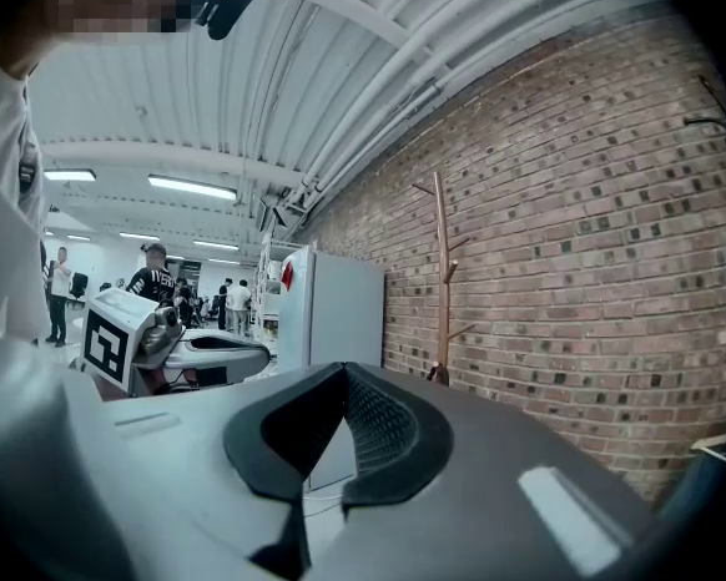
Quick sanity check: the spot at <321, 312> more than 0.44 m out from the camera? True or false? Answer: true
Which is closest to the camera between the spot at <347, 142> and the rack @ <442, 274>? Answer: That's the rack @ <442, 274>.
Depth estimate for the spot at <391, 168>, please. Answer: 1.299 m from the camera.
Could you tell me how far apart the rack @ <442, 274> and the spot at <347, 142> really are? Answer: About 1.697 m, straight-line.
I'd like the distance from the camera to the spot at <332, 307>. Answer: 0.985 m, roughly.
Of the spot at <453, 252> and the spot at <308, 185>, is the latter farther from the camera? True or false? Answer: true
